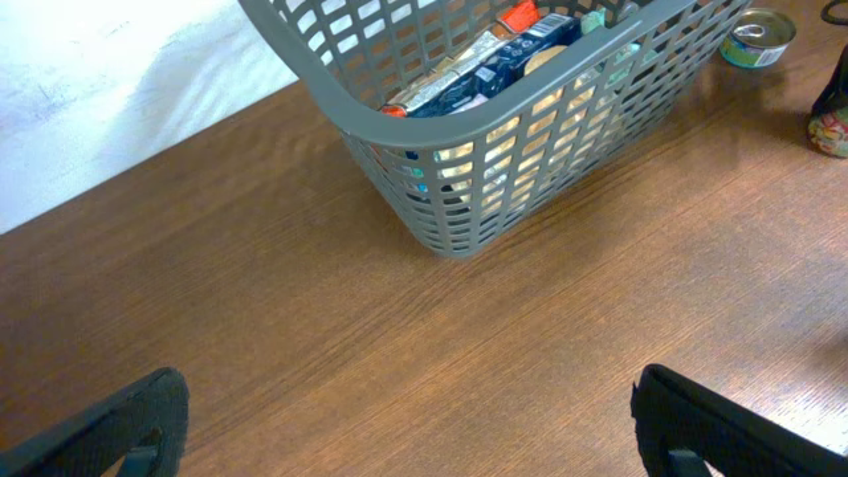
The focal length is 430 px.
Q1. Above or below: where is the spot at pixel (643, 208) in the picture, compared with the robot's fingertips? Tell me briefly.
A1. The spot at pixel (643, 208) appears above the robot's fingertips in the picture.

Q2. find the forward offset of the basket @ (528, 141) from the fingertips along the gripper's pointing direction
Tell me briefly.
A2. The basket: 22.9 centimetres.

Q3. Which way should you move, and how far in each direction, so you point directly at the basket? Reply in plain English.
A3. 7.2 centimetres right and 0.2 centimetres up in the end effector's frame.

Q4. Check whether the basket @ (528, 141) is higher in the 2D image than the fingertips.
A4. Yes.

